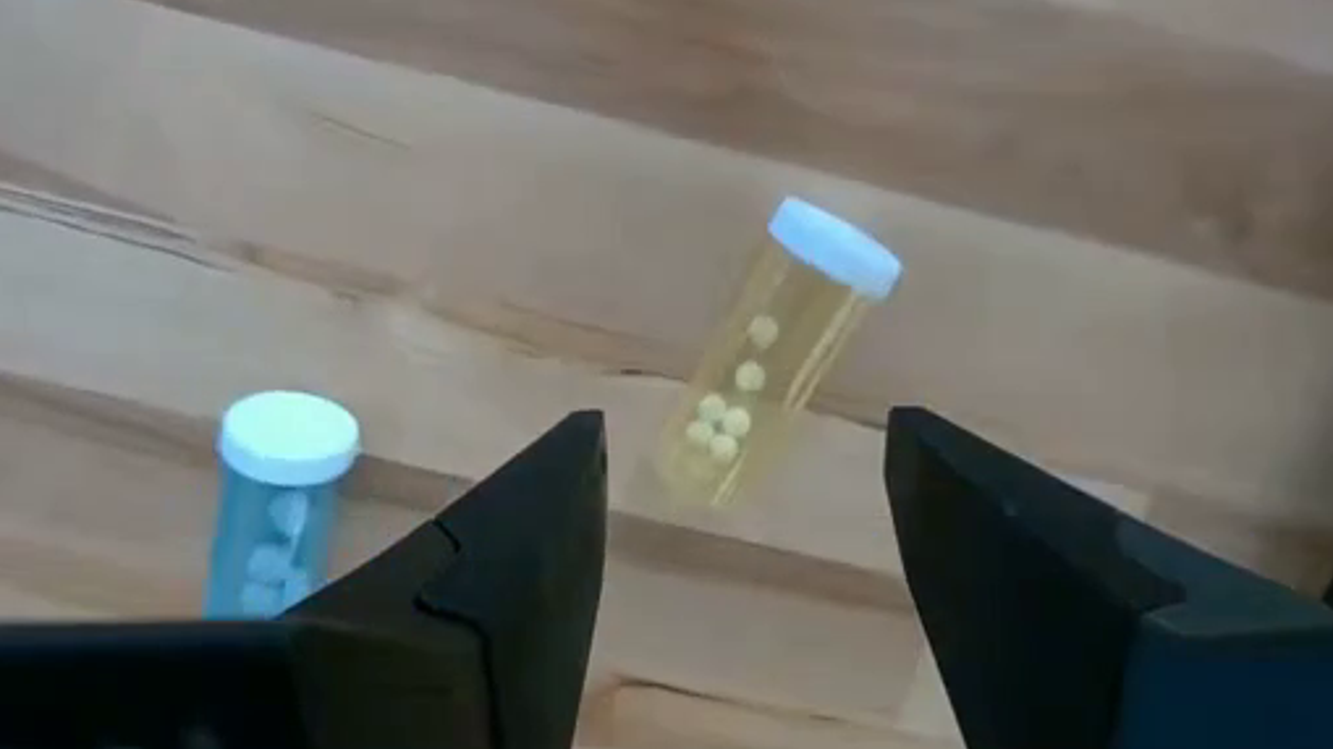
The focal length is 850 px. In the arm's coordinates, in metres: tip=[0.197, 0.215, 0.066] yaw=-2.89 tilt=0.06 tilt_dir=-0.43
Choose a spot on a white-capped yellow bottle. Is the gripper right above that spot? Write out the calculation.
White-capped yellow bottle: at (823, 271)
Spot straight below the gripper: (747, 265)
Error right in the picture ≈ 0.016 m
Error up in the picture ≈ 0.000 m
Picture right, in the arm's axes = (cos(yaw), sin(yaw)) = (cos(-2.89), sin(-2.89)) = (-0.969, -0.249)
Picture up, in the arm's axes = (-sin(yaw), cos(yaw)) = (0.249, -0.969)
Move = error right · picture right + error up · picture up = 0.016 · (-0.969, -0.249) + 0.000 · (0.249, -0.969) = (-0.016, -0.004) m
New position = tip + move = (0.197, 0.215) + (-0.016, -0.004) = (0.181, 0.211) m
Length of the move = √((-0.016)² + (-0.004)²) = 0.016 m
Lined up (within 0.02 m)? 0.016 < 0.02, so yes
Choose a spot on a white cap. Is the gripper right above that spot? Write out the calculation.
White cap: at (286, 443)
Spot straight below the gripper: (747, 265)
Error right in the picture ≈ -0.100 m
Error up in the picture ≈ -0.036 m
Picture right, in the arm's axes = (cos(yaw), sin(yaw)) = (cos(-2.89), sin(-2.89)) = (-0.969, -0.249)
Picture up, in the arm's axes = (-sin(yaw), cos(yaw)) = (0.249, -0.969)
Move = error right · picture right + error up · picture up = -0.100 · (-0.969, -0.249) + (-0.036) · (0.249, -0.969) = (0.088, 0.060) m
New position = tip + move = (0.197, 0.215) + (0.088, 0.060) = (0.285, 0.275) m
Length of the move = √(0.088² + 0.060²) = 0.107 m
Lined up (within 0.02 m)? 0.107 ≥ 0.02, so no
